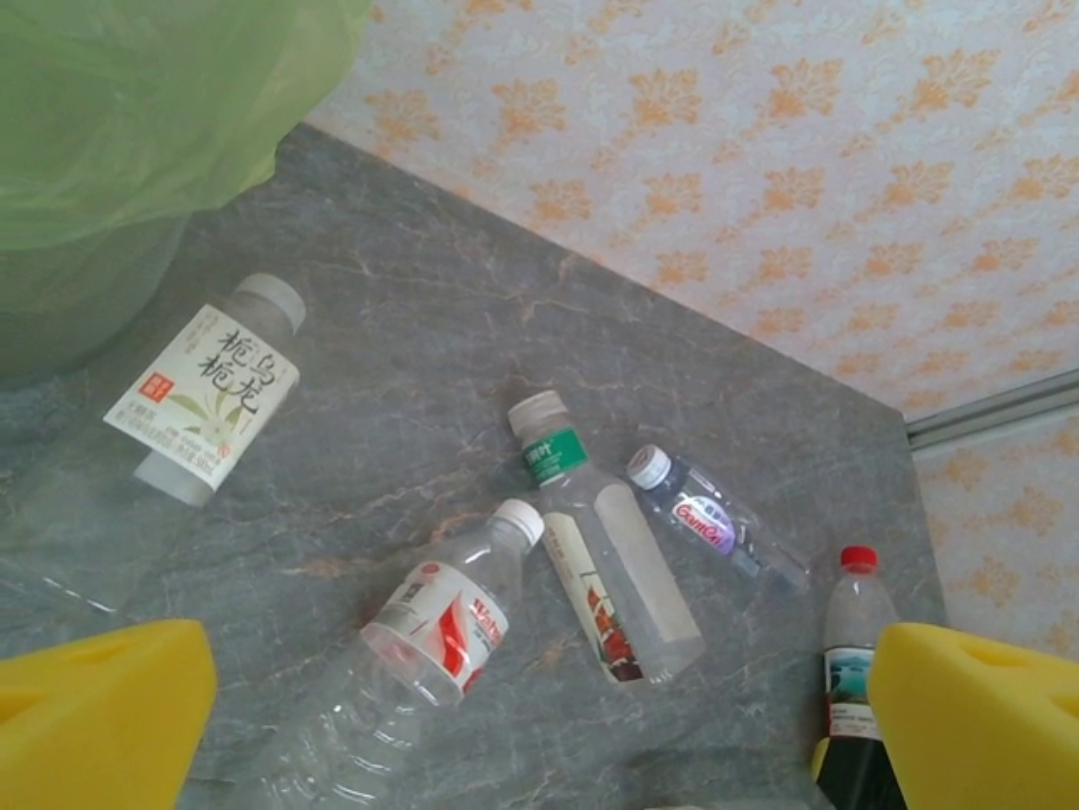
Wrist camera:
- Suppose someone exchanges the positions of the purple-labelled bottle at <683, 493> and the red cap at <855, 556>; where would the purple-labelled bottle at <683, 493> sit relative to the red cap at <855, 556> in the photo, right or left?
= right
- If I crop a thin strip at a time from the left side, which of the red cap at <855, 556> or the purple-labelled bottle at <683, 493> stays in the picture longer?
= the red cap
